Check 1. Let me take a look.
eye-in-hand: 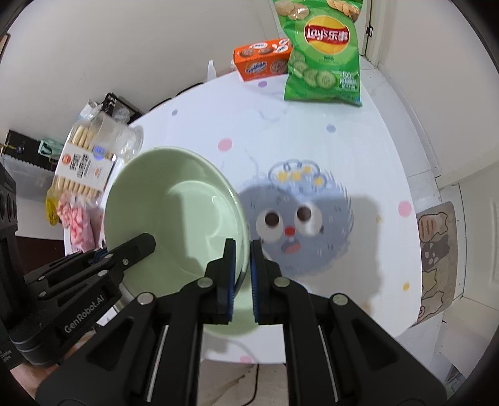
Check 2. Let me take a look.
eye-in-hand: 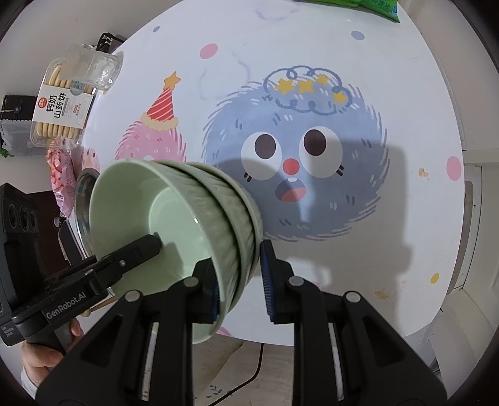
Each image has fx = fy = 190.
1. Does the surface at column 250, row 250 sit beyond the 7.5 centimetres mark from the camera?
Yes.
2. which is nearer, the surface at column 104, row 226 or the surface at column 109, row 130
surface at column 104, row 226
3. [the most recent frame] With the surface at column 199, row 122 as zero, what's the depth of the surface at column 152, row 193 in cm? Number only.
-5.9
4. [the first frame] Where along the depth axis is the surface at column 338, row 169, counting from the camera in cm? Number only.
24.4
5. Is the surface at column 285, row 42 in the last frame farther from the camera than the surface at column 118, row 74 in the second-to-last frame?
No.
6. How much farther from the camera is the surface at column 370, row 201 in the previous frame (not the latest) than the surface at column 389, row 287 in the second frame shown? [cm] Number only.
8.7
